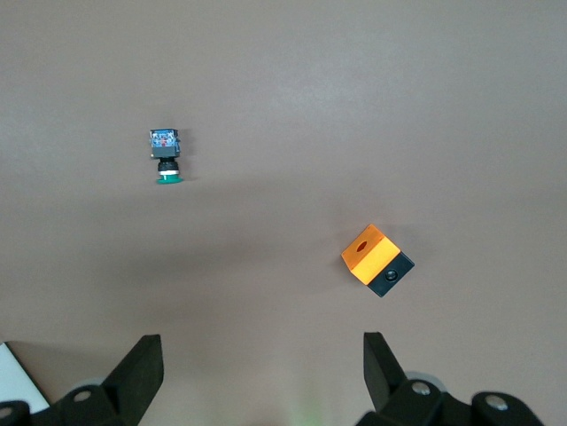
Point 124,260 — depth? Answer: 0.555 m from the camera.
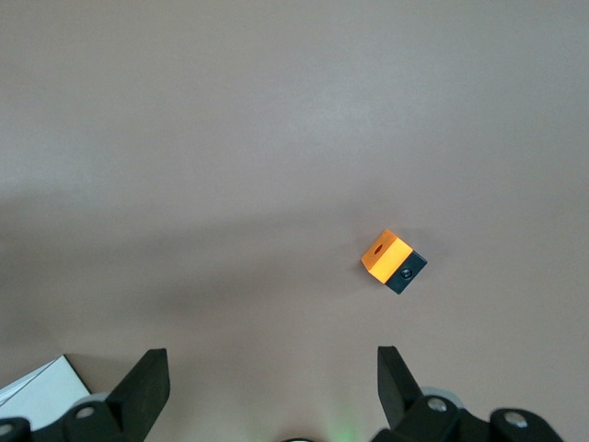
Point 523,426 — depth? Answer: 0.092 m from the camera.
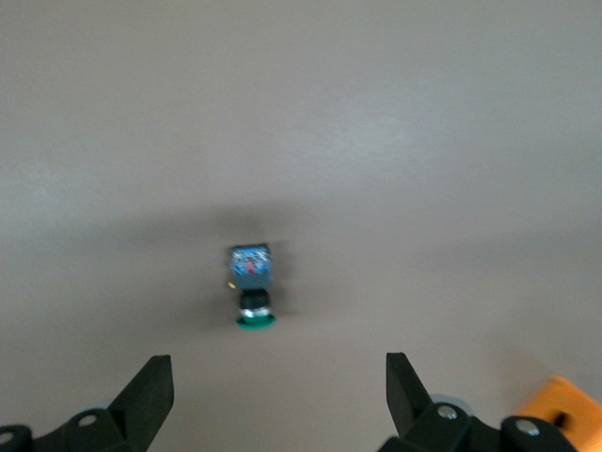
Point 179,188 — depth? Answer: 0.348 m from the camera.
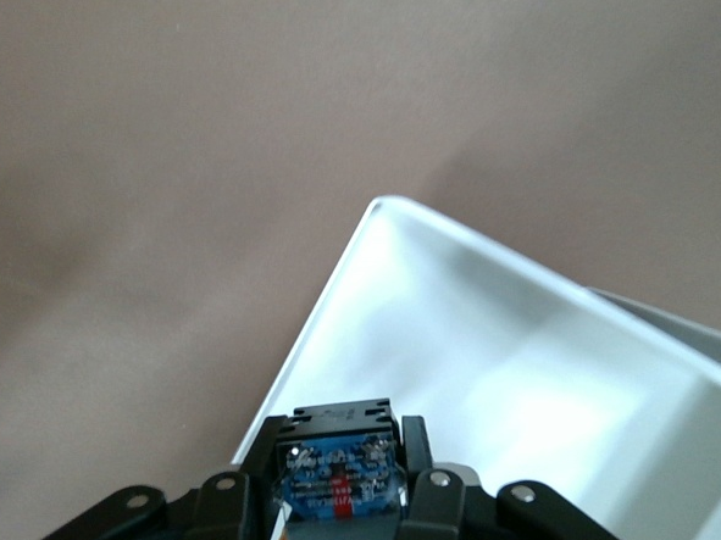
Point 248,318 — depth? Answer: 0.281 m from the camera.
